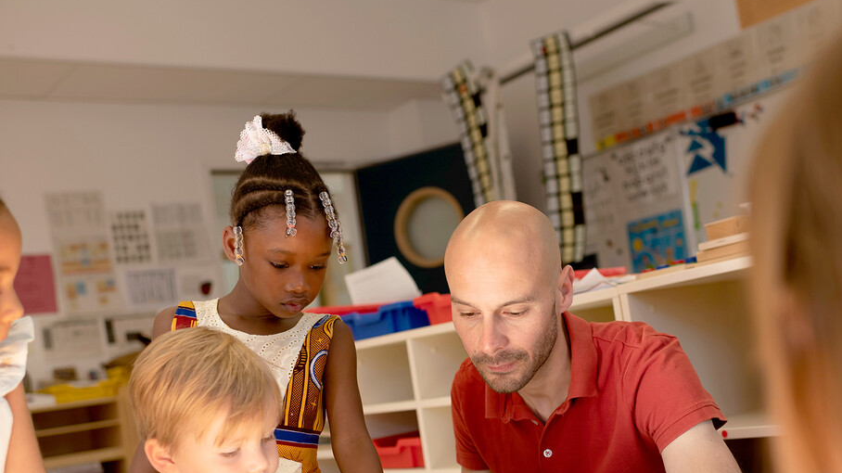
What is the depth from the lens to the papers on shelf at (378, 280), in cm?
303.3
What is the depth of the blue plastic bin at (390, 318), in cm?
289.6
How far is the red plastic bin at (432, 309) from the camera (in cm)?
277.3
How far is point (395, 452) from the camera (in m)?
2.891
